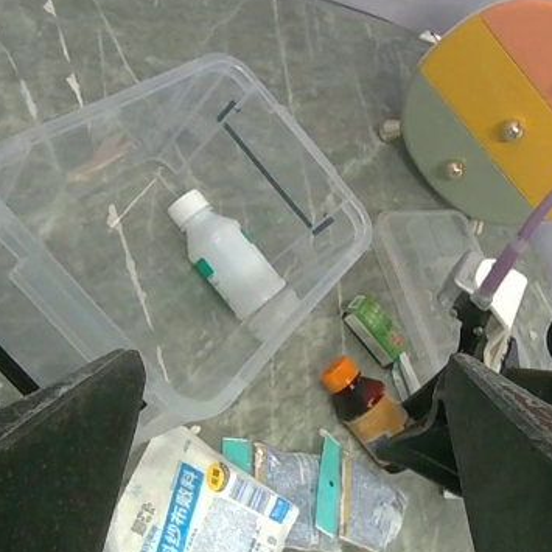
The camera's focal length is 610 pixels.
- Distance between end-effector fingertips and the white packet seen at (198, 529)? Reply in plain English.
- Distance from the claw tips to the white packet seen at (198, 529) is estimated at 26.5 cm.
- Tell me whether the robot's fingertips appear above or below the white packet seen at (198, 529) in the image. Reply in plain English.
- The robot's fingertips appear above the white packet seen at (198, 529) in the image.
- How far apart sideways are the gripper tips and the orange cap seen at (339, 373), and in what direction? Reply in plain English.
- The left/right displacement of the orange cap seen at (339, 373) relative to the tool tip is 1.6 cm to the right.
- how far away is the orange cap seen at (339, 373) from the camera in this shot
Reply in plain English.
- The distance between the lens and the orange cap seen at (339, 373) is 49.5 cm.
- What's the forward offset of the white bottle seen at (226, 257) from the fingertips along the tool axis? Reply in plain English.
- The forward distance from the fingertips along the gripper's axis to the white bottle seen at (226, 257) is 22.4 cm.
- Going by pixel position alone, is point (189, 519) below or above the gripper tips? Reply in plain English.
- In the picture, point (189, 519) is below the gripper tips.
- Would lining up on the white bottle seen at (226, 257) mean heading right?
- No.
